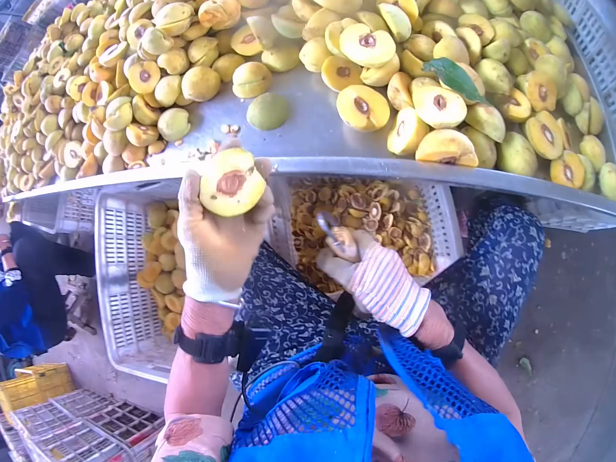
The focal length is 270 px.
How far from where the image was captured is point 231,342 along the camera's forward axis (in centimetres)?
28.3

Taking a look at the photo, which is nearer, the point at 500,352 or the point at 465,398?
the point at 465,398

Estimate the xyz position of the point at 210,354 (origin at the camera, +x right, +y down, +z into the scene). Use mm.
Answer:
(-99, 130, 254)

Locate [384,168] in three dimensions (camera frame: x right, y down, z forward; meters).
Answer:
(0.088, -0.071, 0.298)

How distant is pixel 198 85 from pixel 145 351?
76.6 centimetres

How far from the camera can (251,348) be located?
0.961 feet

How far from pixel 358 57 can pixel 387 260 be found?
242 millimetres

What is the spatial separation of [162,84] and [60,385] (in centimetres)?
161.0

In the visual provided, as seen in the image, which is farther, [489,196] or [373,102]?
[489,196]

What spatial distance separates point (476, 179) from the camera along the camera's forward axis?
0.276 meters

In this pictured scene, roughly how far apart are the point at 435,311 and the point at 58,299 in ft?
3.971

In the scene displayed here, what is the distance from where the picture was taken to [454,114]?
0.857 ft

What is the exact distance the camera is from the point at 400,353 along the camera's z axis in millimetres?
243

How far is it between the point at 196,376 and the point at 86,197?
3.251 feet

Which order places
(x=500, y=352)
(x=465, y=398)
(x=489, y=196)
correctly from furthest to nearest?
1. (x=500, y=352)
2. (x=489, y=196)
3. (x=465, y=398)

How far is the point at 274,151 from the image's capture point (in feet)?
1.286

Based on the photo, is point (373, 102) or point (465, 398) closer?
point (465, 398)

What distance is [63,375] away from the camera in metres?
0.892

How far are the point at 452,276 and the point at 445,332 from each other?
130 mm

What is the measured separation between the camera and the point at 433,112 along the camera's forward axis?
0.876ft

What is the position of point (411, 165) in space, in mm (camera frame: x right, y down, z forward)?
(119, -75, 293)

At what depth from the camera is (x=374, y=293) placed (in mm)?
259

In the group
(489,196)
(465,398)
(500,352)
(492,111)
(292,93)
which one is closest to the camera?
(465,398)
